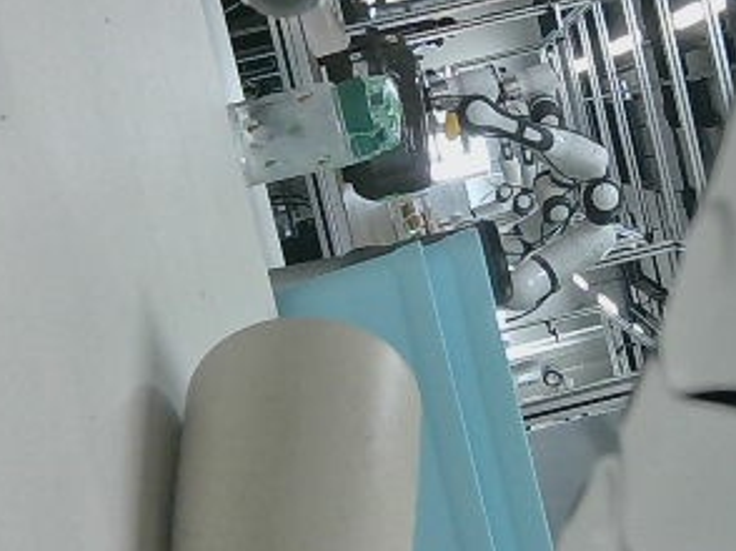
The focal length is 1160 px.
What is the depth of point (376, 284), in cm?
66.6
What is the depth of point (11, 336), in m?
0.267
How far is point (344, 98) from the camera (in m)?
0.904
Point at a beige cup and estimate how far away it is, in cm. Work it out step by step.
Location: (299, 447)
Edges: (177, 519), (411, 537)
Apparent size = √((411 - 177)² + (537 - 519)²) = 235 px
Actual size ≈ 6.8 cm
Distance from the camera = focal length × actual size / apparent size = 1160 × 6.8 / 235 = 33.6 cm
